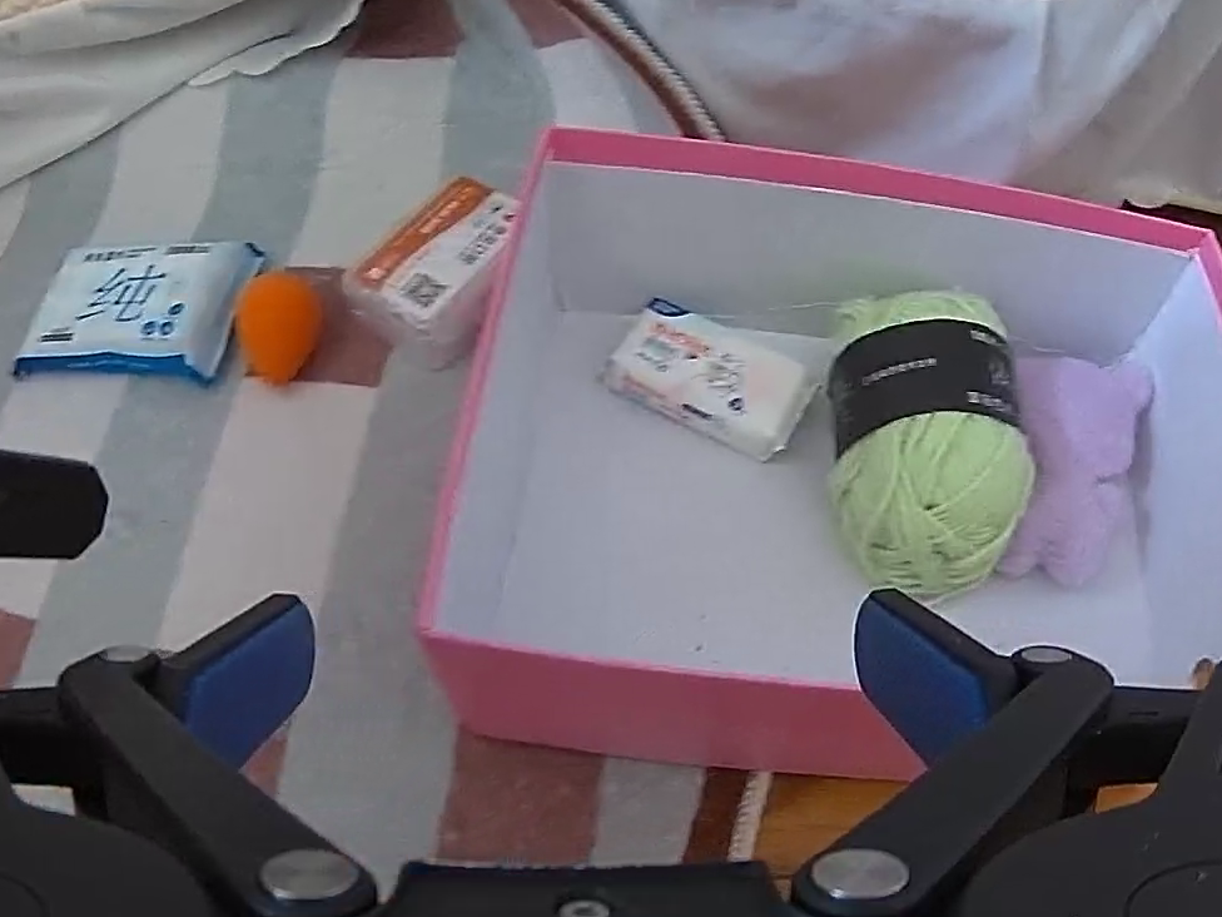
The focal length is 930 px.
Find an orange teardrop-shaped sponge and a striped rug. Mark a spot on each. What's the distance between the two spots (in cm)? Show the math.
Orange teardrop-shaped sponge: pixel (279, 317), depth ~ 40.6 cm
Striped rug: pixel (244, 492), depth ~ 39.1 cm
Offset in the image plane ~ 7.9 cm
Depth offset = 40.6 - 39.1 = 1.5 cm
Total distance = sqrt(offset in the image plane**2 + depth offset**2) = sqrt(7.9**2 + 1.5**2) = 8.0 cm
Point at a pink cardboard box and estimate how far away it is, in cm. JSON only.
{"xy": [634, 588], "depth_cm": 36.1}
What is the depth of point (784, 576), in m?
0.361
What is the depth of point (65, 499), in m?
0.148
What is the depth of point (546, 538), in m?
0.373
